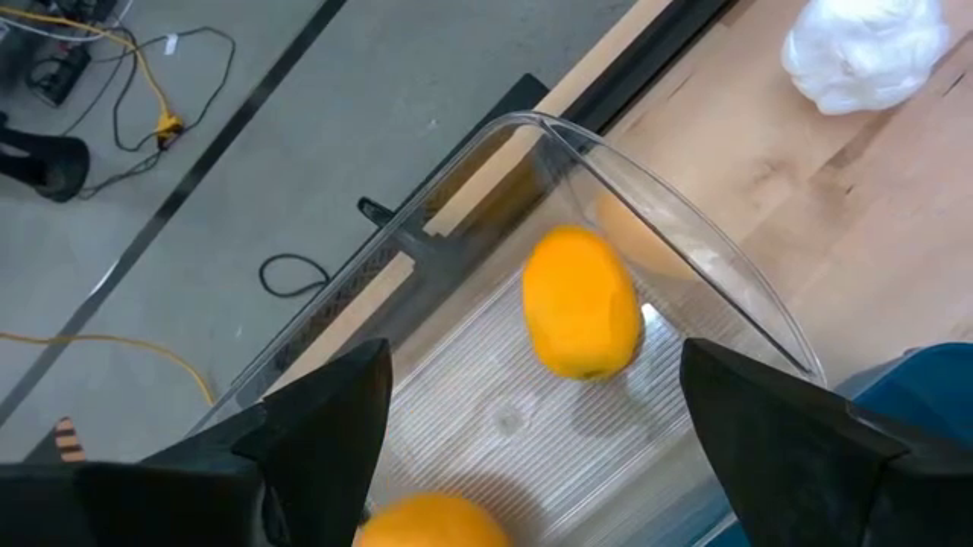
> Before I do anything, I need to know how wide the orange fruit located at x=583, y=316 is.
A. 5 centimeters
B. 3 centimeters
A
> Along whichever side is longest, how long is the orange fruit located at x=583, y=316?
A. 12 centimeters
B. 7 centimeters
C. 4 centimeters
B
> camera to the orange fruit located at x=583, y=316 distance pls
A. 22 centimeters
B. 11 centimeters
A
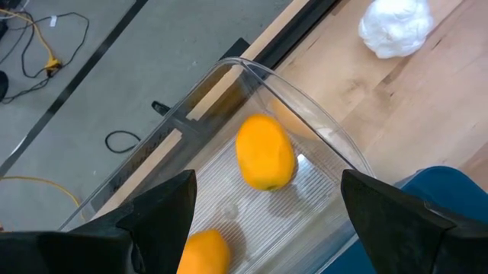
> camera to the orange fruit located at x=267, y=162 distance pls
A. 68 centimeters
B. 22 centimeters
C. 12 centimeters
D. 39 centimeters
B
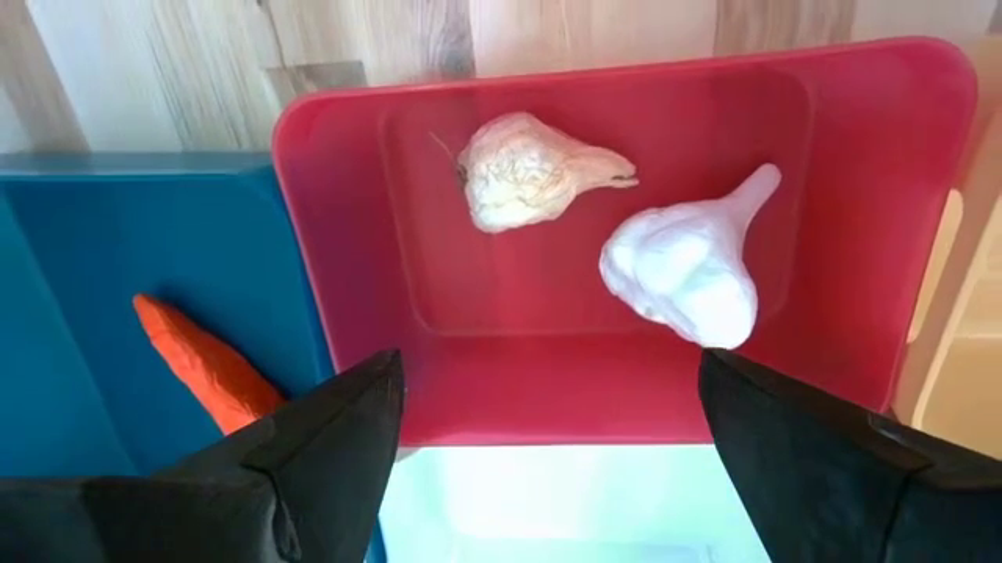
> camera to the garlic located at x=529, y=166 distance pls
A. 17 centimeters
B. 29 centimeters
A
